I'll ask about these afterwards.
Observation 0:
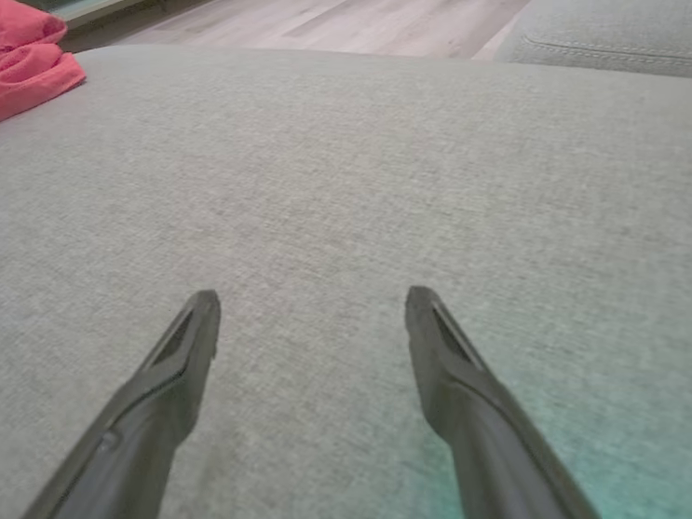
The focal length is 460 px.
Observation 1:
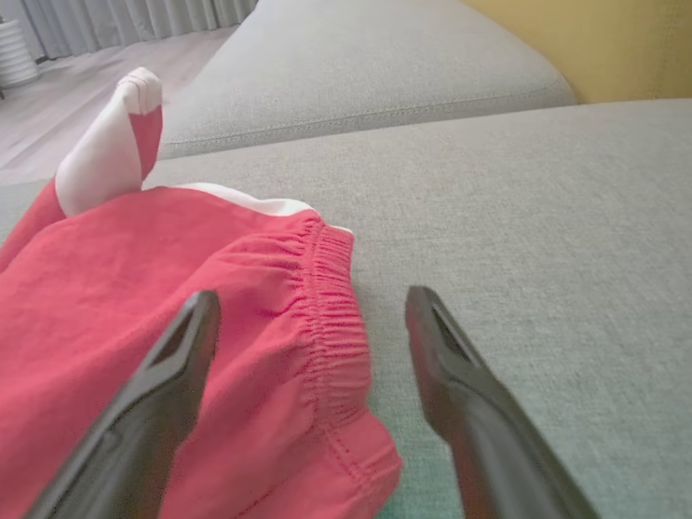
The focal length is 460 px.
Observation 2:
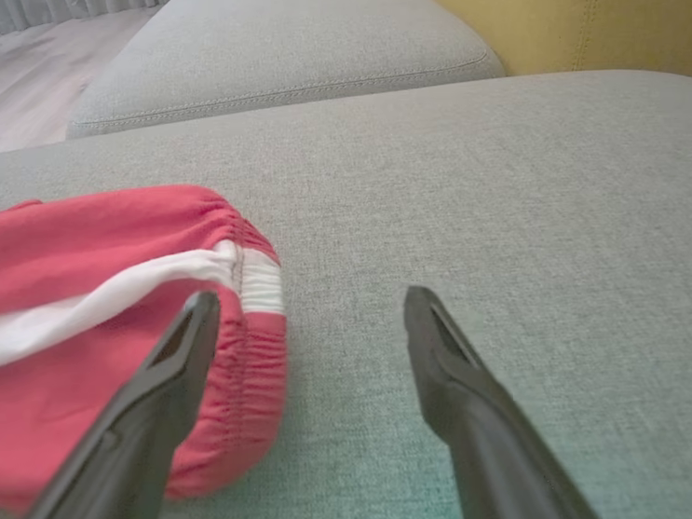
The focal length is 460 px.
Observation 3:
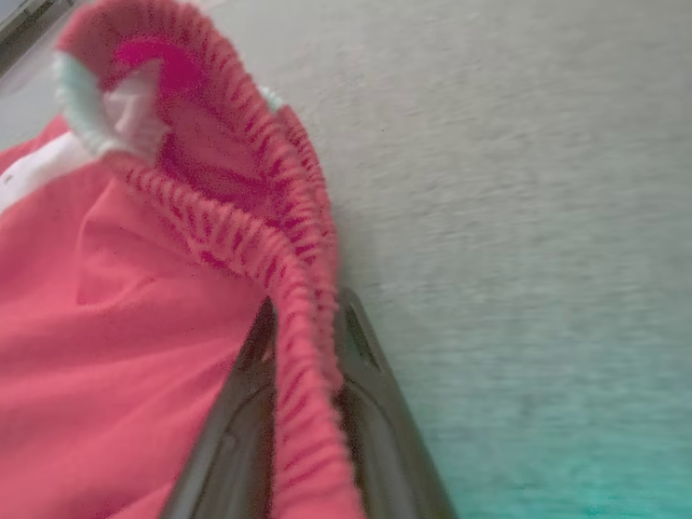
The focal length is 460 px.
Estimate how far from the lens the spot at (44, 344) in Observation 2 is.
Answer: Around 4.8 in.
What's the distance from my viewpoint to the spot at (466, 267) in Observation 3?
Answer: Around 4.0 in.
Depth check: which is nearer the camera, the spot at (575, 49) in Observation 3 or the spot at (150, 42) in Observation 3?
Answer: The spot at (150, 42) in Observation 3.
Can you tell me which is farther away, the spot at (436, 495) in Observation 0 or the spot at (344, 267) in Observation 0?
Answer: The spot at (344, 267) in Observation 0.
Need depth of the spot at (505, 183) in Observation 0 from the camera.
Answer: Around 6.5 in.
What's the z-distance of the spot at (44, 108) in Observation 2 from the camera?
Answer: Around 64.7 in.
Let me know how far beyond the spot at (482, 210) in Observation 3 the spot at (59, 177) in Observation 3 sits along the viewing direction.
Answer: Around 1.0 in.
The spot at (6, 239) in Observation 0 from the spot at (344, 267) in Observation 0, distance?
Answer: Around 5.8 in.
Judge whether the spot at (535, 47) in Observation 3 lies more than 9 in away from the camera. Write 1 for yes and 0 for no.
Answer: 0
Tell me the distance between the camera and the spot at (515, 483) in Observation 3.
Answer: Around 3.1 in.
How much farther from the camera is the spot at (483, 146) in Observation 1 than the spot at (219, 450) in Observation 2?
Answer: 8.9 in.
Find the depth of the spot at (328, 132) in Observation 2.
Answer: Around 12.0 in.
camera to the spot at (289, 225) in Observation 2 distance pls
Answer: Around 8.6 in.
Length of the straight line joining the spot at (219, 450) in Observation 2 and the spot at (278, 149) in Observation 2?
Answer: Around 8.4 in.
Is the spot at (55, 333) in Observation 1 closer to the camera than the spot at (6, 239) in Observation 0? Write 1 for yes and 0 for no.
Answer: 1
